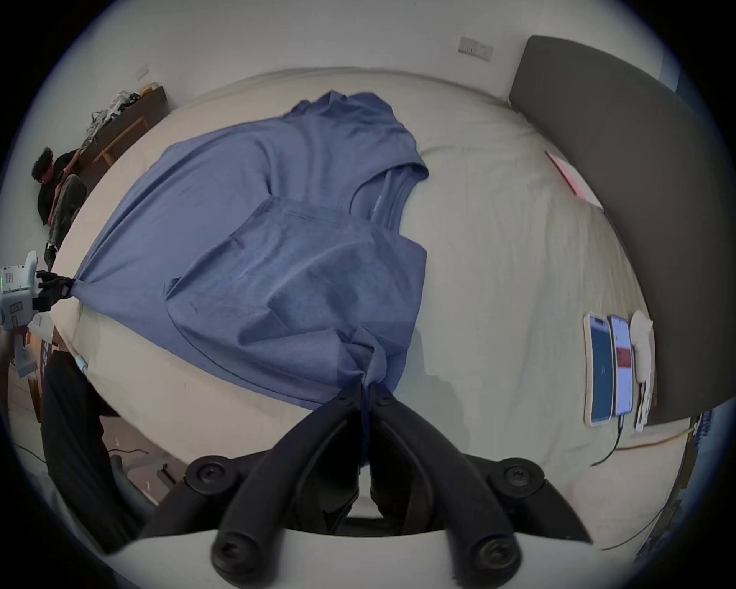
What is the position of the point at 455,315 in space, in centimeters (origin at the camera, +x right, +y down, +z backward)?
(8.4, 2.0, -19.9)

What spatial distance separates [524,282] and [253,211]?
33.5 centimetres

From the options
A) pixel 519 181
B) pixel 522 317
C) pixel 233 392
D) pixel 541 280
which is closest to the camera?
pixel 233 392

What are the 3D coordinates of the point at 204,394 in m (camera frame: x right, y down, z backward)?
(-0.155, 0.094, -0.153)

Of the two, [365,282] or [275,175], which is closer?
[365,282]

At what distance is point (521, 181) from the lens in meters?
0.309

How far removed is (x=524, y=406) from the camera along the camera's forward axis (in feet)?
0.546

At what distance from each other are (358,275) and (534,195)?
371 mm

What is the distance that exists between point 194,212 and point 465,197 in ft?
1.271

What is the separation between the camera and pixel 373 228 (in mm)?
218

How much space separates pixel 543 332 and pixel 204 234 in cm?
42.3

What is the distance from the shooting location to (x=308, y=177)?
0.255 metres

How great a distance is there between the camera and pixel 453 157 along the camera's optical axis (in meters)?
0.314

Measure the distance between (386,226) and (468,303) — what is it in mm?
119

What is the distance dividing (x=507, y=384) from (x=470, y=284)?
4.32 inches

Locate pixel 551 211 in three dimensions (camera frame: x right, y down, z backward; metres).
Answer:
(0.333, -0.150, -0.283)

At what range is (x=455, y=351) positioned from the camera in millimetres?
186

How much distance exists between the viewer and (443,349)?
7.32 inches

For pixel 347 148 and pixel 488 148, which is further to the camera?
pixel 488 148

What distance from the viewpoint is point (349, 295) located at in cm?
18.9

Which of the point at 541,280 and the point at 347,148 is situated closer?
the point at 541,280

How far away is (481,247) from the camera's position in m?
0.232

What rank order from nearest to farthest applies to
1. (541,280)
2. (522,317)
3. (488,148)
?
(522,317), (541,280), (488,148)
